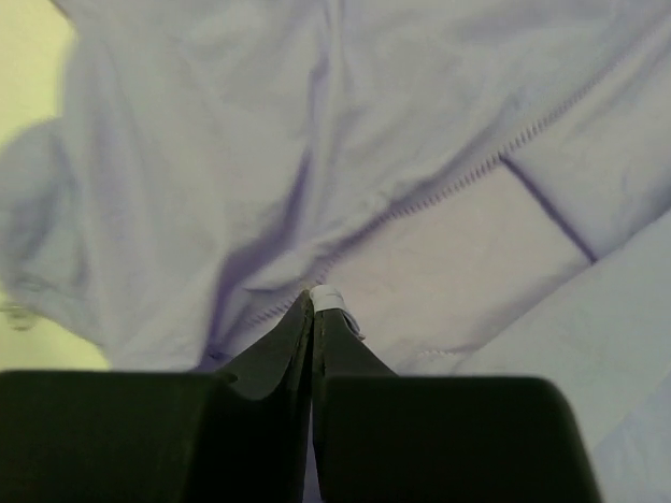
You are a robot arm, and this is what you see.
How far away does point (572, 358) sit from the point where this was shot? Tell me briefly.
Roughly 189 mm from the viewpoint.
Give me the range from the camera to point (175, 450). Tell me briefly.
It's about 30 mm away.
In this image, which is closer: point (243, 39) or point (167, 131)? Tell me briefly.
Point (167, 131) is closer.
Check: point (233, 348) nearer than 450 mm to camera? (Y/N)
Y
Depth estimate for point (438, 283), please. Tell me briefly.
210 mm from the camera.
